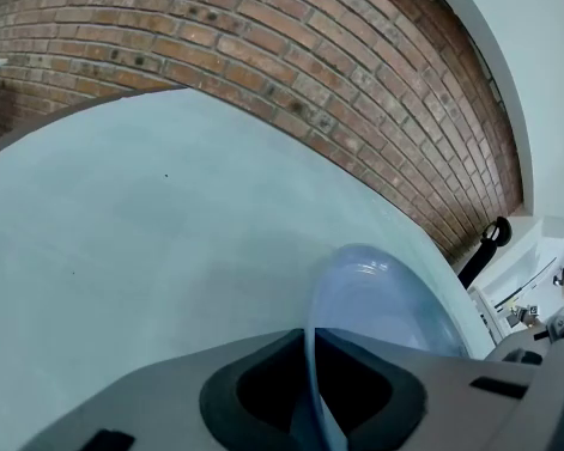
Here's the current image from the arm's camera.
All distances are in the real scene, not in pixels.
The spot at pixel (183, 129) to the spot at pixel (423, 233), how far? 892 mm
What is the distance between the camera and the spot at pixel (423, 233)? 657 mm
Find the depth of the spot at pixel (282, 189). 257 mm
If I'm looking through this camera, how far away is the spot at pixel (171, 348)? 76 mm
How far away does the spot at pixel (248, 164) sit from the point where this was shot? 261 mm
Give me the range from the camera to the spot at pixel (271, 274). 144 mm
